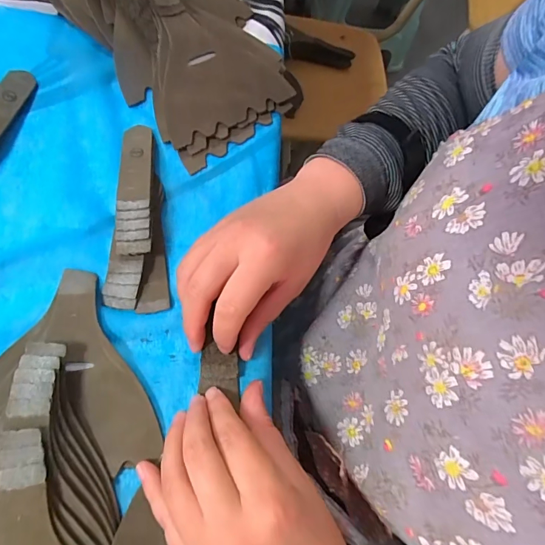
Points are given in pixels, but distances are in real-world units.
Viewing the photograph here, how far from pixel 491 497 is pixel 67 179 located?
33.7cm

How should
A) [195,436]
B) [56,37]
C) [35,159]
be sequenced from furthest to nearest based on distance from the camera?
[56,37], [35,159], [195,436]

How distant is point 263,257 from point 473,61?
0.26m

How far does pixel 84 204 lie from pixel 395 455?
0.913 feet

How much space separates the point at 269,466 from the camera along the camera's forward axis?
22.1cm

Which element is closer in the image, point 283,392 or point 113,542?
point 113,542

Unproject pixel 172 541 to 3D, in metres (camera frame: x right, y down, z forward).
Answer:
(-0.057, 0.146, 0.227)

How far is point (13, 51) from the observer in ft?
1.14

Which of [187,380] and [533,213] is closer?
[533,213]

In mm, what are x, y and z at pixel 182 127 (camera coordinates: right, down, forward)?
(-80, -126, 333)

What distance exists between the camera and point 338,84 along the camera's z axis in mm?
864

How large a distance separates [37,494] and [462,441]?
0.22 meters

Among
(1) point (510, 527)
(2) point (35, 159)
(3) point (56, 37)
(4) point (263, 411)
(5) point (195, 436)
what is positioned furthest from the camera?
(3) point (56, 37)

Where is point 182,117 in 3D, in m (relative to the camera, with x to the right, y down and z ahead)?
(-0.080, -0.135, 0.332)

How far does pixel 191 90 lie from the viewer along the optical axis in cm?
33.5

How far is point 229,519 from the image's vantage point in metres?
0.20

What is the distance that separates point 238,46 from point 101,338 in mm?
288

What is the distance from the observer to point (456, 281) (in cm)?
22.8

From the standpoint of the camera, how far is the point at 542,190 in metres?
0.21

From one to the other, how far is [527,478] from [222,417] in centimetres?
14.7

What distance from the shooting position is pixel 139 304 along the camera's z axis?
0.29 m

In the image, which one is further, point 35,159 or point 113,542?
point 35,159

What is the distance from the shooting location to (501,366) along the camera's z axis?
20.2 centimetres
